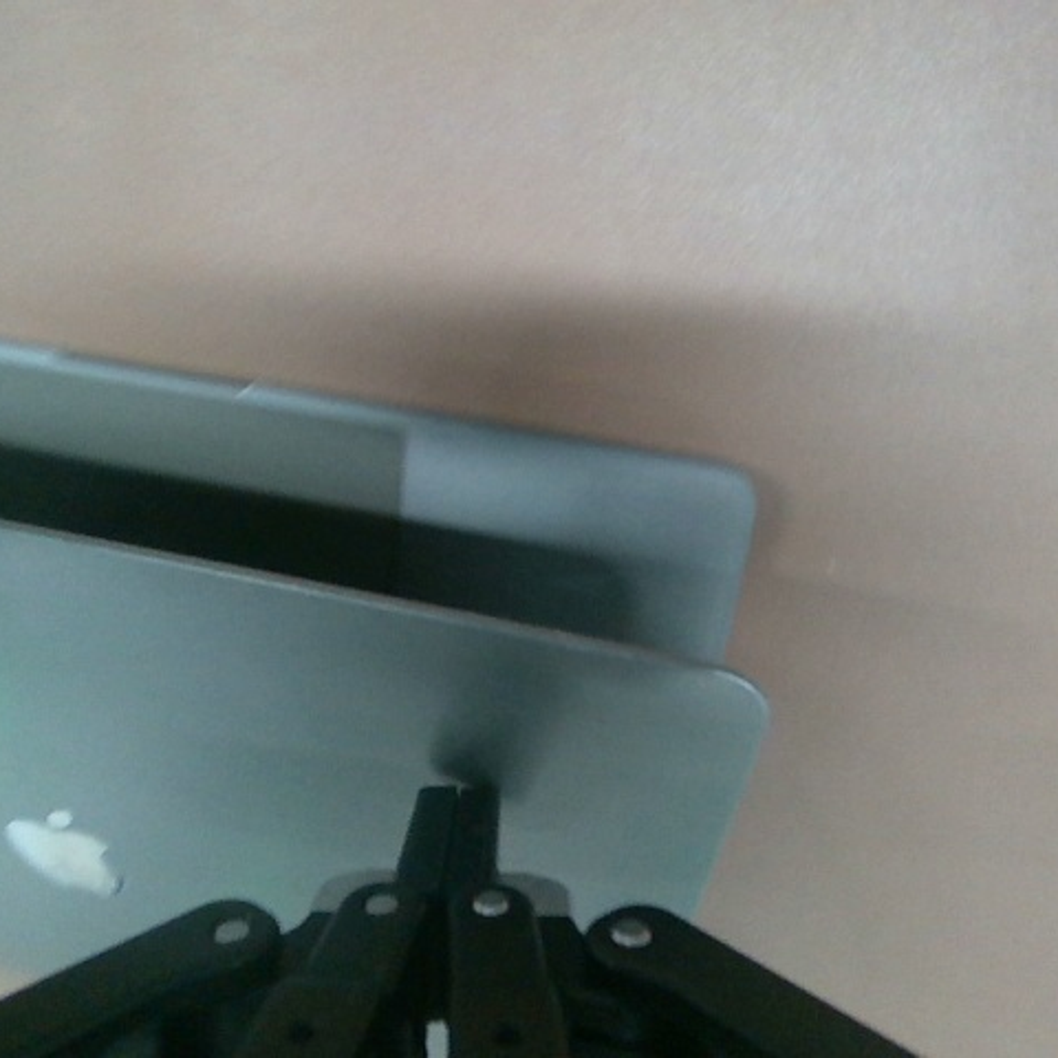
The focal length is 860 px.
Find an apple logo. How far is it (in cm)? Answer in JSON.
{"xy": [65, 854], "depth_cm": 18.7}
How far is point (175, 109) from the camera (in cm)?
20.0
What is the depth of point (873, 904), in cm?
23.1
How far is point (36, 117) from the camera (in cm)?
20.6
